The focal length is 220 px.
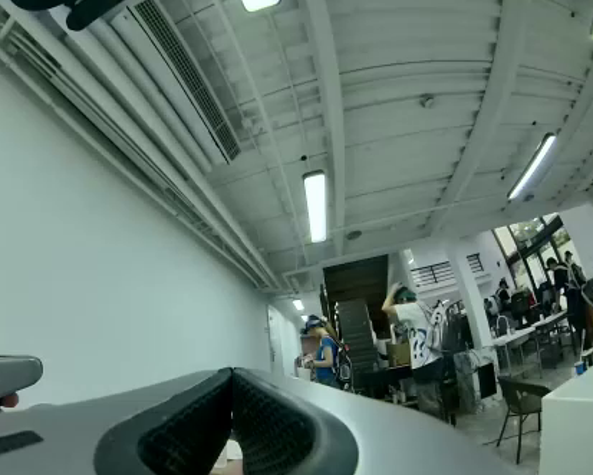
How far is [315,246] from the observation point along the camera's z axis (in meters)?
3.432

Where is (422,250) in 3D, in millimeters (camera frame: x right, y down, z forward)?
(2161, 178, 3658)

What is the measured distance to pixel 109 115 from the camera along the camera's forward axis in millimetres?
934

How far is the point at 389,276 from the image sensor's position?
4.045 metres

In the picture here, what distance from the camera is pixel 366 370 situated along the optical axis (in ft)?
9.383

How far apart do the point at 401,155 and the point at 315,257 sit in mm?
2046

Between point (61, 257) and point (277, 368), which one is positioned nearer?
point (61, 257)

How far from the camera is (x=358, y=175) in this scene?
7.938 ft

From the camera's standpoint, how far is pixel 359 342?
3137 millimetres

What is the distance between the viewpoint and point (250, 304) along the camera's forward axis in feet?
11.484

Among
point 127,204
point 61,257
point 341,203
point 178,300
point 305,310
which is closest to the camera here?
point 61,257

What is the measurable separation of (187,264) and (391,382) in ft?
10.071

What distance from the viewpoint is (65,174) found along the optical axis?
0.788m

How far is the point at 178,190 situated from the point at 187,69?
3.254 ft

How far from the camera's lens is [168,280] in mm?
1557

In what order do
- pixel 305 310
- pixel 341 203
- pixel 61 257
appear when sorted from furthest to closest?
pixel 305 310 > pixel 341 203 > pixel 61 257

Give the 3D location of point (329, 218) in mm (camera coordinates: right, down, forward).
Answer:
(431, -244, 2915)

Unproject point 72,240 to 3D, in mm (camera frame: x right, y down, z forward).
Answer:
(-1179, -22, 770)

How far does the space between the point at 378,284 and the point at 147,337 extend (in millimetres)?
4022

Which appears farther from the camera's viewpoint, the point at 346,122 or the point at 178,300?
the point at 346,122

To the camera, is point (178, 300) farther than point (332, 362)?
No

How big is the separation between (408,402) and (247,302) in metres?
2.753

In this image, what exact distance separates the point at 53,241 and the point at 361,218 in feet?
10.671
